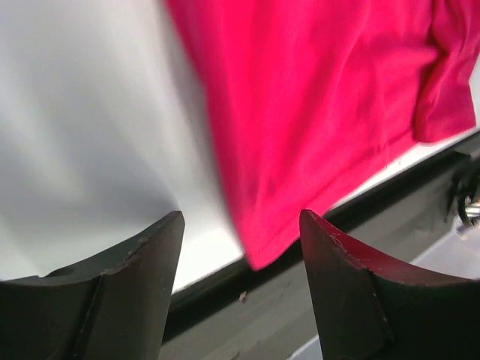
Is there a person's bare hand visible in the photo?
No, none is visible

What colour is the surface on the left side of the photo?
White or pale grey

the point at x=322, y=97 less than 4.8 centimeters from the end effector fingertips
nope

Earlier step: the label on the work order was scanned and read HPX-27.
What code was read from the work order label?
HPX-27

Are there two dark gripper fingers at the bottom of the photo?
Yes, there are two

